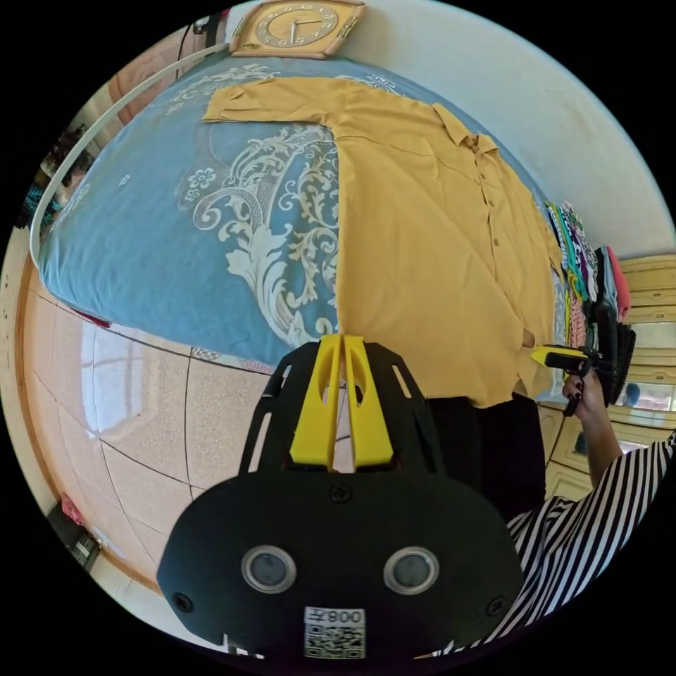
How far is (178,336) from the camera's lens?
7.47 inches

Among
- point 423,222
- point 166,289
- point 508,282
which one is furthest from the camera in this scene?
point 508,282

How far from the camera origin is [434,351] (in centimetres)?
23.8

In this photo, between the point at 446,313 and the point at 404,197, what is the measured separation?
185mm

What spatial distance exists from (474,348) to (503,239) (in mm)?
310

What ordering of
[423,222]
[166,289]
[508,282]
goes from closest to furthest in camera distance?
[166,289], [423,222], [508,282]

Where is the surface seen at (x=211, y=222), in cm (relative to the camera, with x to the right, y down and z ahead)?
(-15.8, -15.2, 18.7)

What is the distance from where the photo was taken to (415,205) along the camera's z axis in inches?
9.63

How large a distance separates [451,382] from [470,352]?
56 millimetres

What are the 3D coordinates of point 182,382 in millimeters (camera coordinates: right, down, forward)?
(-644, 154, 655)

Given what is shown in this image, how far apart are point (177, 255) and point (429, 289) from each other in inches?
12.81

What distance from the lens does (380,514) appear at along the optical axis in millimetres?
41

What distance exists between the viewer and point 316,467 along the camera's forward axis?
6.1 centimetres

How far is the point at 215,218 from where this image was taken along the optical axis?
188 millimetres

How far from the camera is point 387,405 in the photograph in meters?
0.080

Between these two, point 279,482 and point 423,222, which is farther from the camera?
point 423,222

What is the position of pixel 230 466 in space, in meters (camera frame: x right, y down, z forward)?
(-0.481, 0.536, 0.700)

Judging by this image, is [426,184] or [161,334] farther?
[426,184]

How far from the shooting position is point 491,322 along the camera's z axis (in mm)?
273

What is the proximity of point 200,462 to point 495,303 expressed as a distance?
114.6 centimetres

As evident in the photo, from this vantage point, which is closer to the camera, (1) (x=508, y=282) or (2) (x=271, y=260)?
(2) (x=271, y=260)

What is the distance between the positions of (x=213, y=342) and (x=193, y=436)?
779 mm

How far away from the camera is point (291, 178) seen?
209 mm
